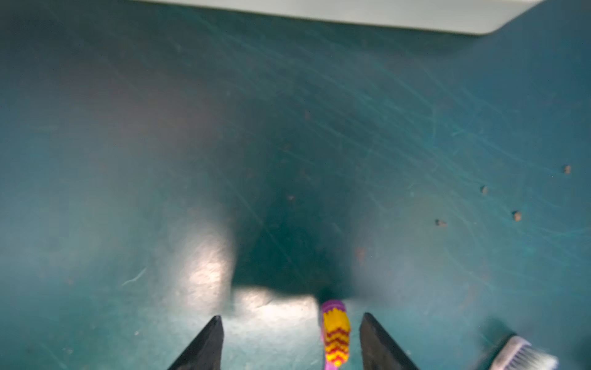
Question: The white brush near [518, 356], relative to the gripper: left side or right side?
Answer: right

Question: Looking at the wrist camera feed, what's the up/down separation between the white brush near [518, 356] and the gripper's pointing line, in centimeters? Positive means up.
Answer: -3.6

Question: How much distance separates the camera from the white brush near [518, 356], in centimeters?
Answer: 11.5

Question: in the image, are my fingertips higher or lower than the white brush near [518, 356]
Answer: higher

